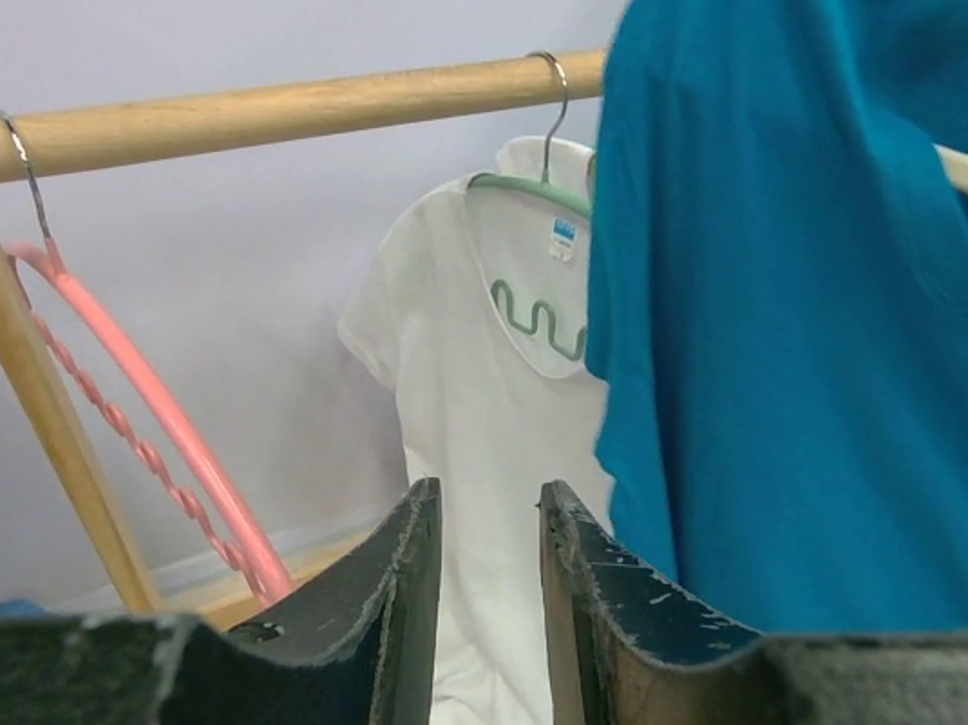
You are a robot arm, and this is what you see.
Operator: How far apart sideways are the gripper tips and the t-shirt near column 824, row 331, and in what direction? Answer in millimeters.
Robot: 134 mm to the right
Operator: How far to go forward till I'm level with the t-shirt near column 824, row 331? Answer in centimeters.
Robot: 12.7 cm
